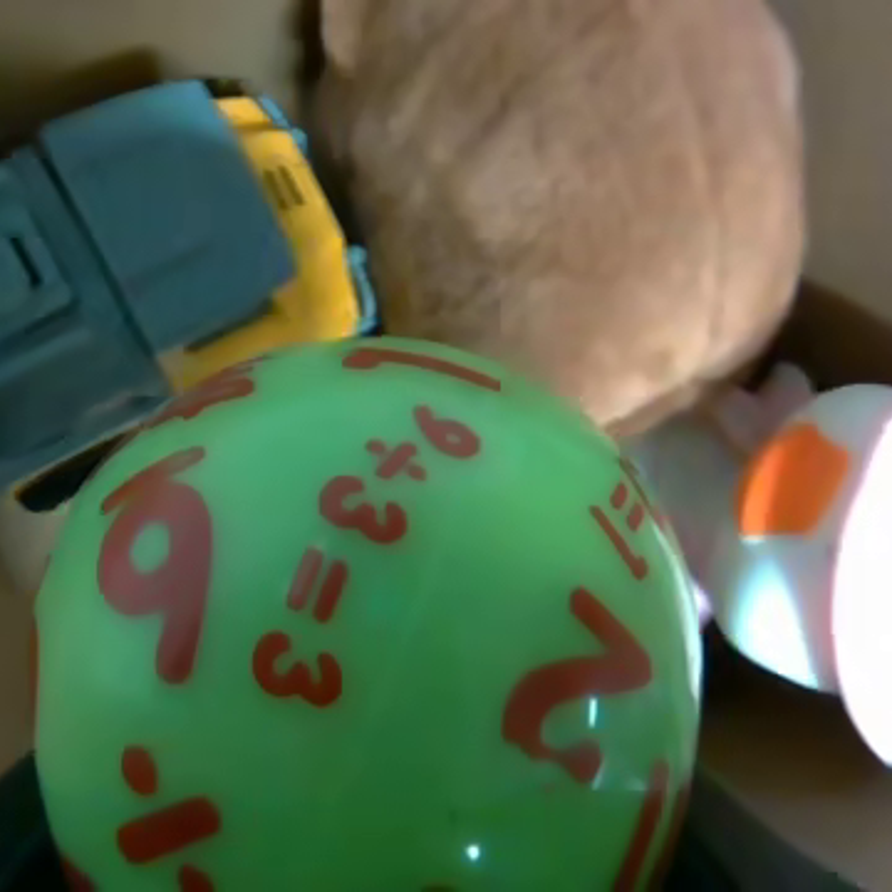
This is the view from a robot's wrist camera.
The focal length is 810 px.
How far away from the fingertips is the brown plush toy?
about 86 mm
